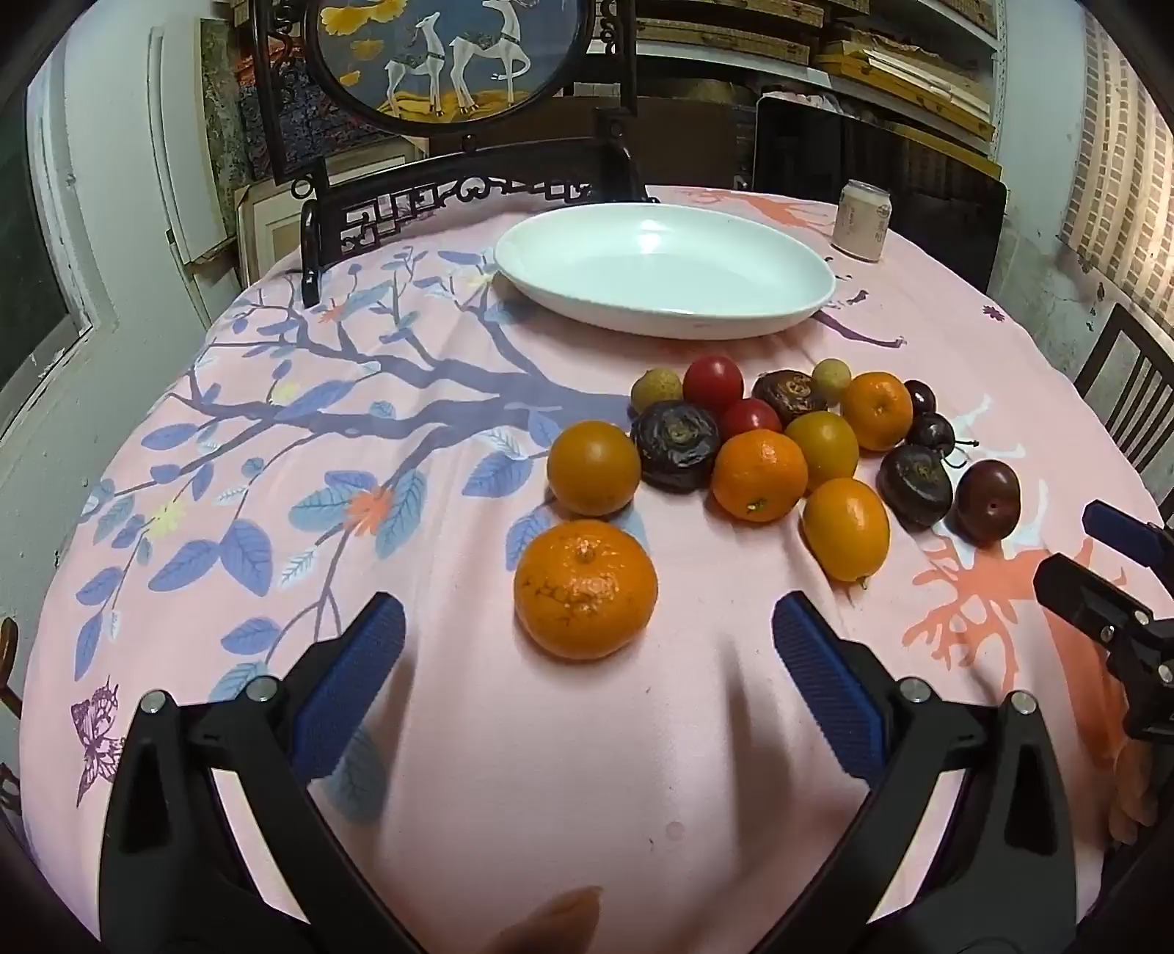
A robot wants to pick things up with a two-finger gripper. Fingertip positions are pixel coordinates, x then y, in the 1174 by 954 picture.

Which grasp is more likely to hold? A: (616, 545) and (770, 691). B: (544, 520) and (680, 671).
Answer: B

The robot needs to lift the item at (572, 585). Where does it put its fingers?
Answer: [[489, 605], [685, 599]]

